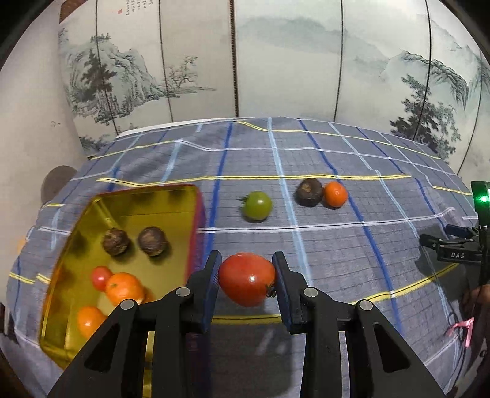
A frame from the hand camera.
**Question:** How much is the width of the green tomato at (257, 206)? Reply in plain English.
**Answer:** Just about 39 mm.

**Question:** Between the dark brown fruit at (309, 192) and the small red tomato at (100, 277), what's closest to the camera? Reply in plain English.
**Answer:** That's the small red tomato.

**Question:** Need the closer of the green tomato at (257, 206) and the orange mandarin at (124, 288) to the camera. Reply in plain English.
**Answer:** The orange mandarin, I think.

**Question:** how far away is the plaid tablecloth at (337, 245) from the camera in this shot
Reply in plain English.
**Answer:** I'd say 205 mm.

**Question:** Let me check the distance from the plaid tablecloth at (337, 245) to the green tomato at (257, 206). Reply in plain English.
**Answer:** Straight line: 109 mm.

